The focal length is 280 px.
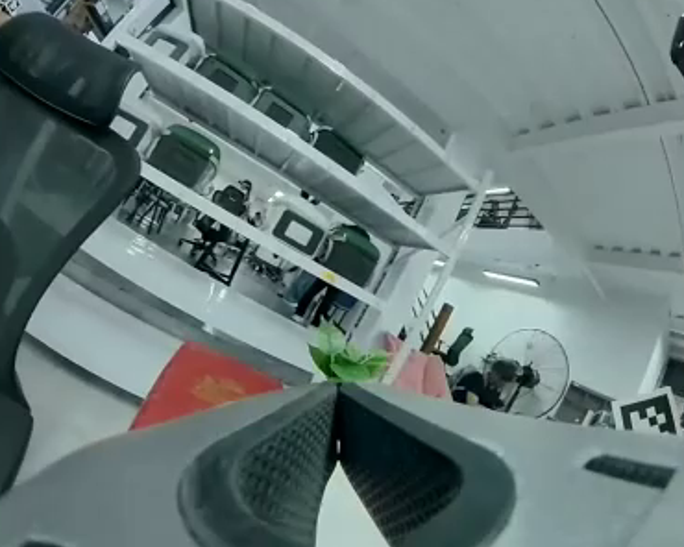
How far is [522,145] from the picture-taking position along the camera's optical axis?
193.9 centimetres

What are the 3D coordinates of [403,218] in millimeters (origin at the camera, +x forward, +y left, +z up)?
(1286, -295, 256)

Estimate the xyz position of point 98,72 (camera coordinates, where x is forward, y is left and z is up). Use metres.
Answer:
(0.305, 0.414, 0.333)

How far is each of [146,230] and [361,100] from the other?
129.35 inches

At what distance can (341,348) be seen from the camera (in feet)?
1.53

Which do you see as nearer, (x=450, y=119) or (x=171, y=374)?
(x=171, y=374)

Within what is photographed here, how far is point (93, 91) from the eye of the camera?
306mm

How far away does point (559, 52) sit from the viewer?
1148mm

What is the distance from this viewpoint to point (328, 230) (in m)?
1.31

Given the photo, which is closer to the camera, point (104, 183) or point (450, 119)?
point (104, 183)

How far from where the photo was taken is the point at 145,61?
32.14 inches

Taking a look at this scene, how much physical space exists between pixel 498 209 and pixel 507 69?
3.71 m

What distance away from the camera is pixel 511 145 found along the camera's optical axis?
80.75 inches

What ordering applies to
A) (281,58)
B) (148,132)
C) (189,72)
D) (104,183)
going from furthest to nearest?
(281,58)
(148,132)
(189,72)
(104,183)

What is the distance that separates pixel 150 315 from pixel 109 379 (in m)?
0.61

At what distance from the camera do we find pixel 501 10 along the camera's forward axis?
1.10 meters

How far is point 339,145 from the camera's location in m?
1.23

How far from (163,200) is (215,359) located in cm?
353.5

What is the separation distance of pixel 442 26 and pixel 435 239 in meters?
1.51

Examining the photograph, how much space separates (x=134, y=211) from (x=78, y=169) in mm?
3413

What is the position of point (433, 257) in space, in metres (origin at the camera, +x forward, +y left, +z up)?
(1.862, -0.627, 0.103)

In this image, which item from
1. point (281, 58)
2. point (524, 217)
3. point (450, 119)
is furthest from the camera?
point (524, 217)

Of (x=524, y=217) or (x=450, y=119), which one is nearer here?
(x=450, y=119)
